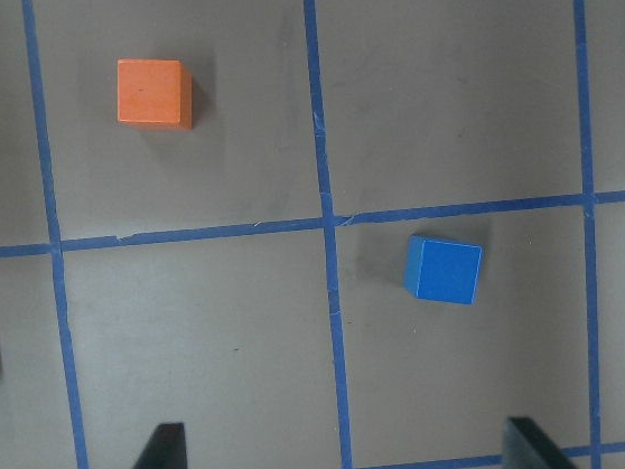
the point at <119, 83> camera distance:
406 mm.
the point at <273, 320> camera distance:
472 mm.
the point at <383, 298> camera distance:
474 mm.
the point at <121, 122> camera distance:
412 mm.
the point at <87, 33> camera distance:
448 mm.
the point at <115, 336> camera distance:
467 mm.
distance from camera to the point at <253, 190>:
463 mm.
